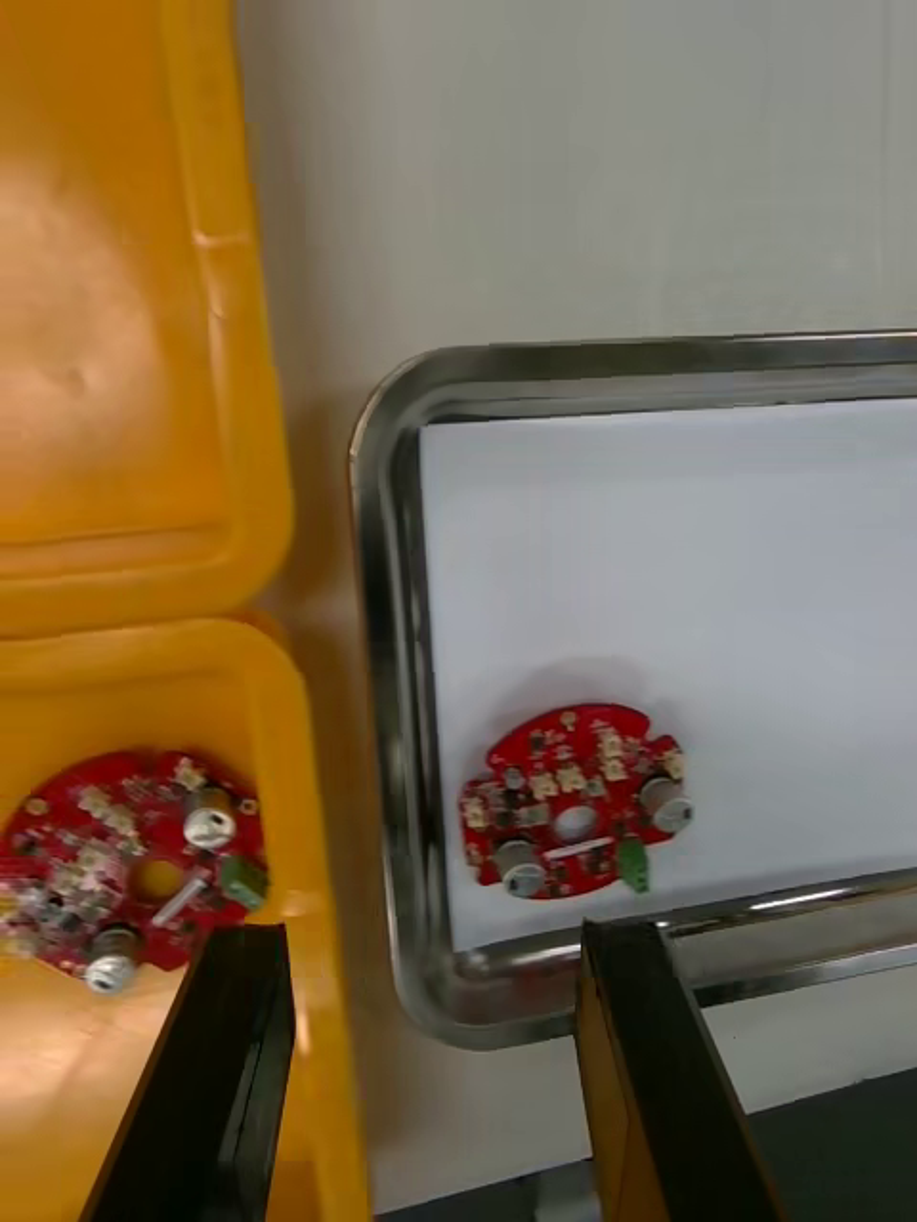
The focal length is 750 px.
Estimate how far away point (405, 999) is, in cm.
27.7
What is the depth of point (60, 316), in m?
0.24
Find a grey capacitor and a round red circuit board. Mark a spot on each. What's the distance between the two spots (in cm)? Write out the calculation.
Grey capacitor: at (520, 867), depth ≈ 28.0 cm
Round red circuit board: at (574, 799), depth ≈ 29.1 cm
Difference in the image plane ≈ 3.2 cm
Depth difference = 29.1 − 28.0 = 1.1 cm
Straight-line distance = √(difference in the image plane² + depth difference²) = √(3.2² + 1.1²) = 3.4 cm
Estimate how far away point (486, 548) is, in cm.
27.8
